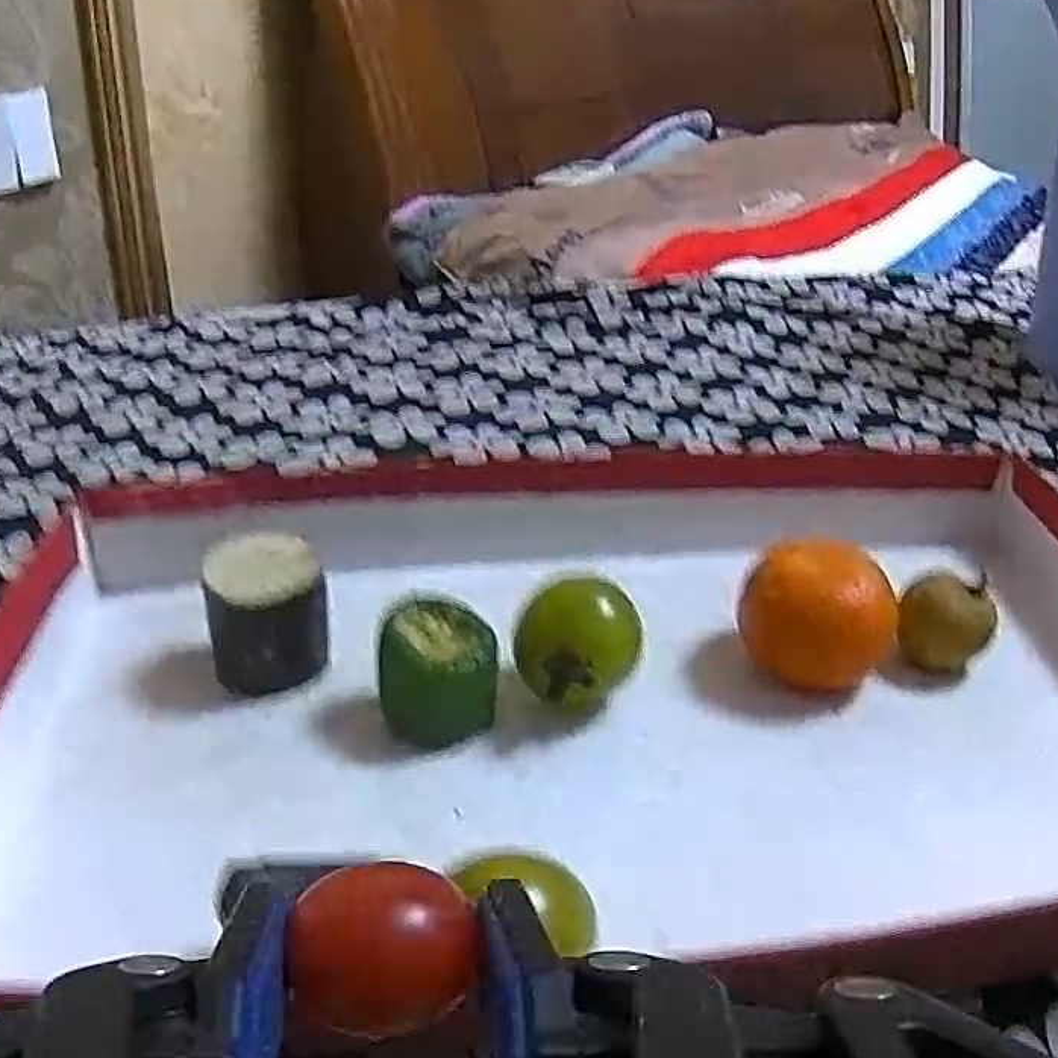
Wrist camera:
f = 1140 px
A bar sliding in from the right side of the image would reach which one last, the yellowish fruit at (943,611) or the green tomato at (573,646)?
the green tomato
Which direction, as seen by the camera, would carry the yellowish fruit at (943,611) toward the green tomato at (573,646) rather than away from it: right or left?
left
Is the horizontal gap from the red-rimmed white tray at (741,823) to the right edge bigger than half the image width?
no
Would the yellowish fruit at (943,611) need a longer hook than the red tomato at (379,940) to pull it in to the camera?
yes
To tow the red-rimmed white tray at (741,823) further from the centre of the photo, which side of it should the rope be tied to, right or left?
right
